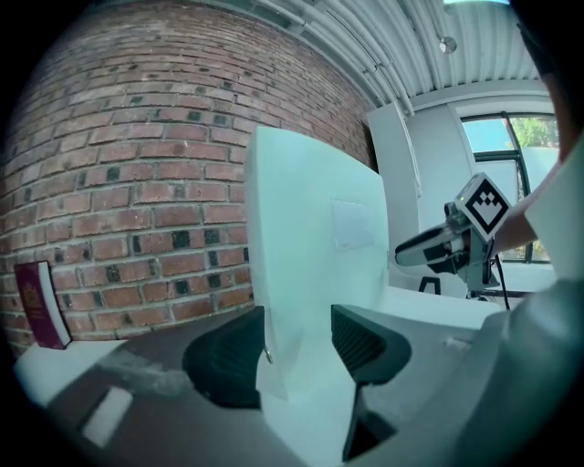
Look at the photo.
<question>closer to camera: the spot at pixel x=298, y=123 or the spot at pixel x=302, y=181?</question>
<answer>Looks like the spot at pixel x=302, y=181.</answer>
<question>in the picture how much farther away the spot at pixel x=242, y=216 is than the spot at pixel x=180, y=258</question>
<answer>About 0.099 m.</answer>
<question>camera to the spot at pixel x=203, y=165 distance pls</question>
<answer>0.294 m or so.</answer>
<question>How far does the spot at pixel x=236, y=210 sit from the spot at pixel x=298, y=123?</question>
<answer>My estimate is 0.466 m.</answer>
